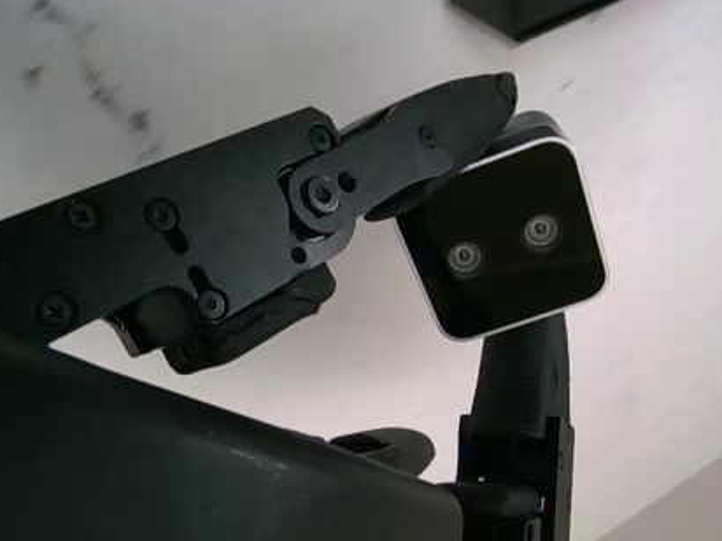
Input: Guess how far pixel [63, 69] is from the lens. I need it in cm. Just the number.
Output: 18.3
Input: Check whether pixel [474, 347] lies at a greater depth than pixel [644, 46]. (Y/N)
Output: Y
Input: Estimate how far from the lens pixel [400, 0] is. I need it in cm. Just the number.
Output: 21.1
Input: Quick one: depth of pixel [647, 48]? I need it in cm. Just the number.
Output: 26.6
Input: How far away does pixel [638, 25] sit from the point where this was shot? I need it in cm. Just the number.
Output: 25.7
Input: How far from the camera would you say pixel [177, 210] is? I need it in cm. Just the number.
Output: 8.4
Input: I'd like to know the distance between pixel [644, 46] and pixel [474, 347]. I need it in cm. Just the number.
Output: 15.0
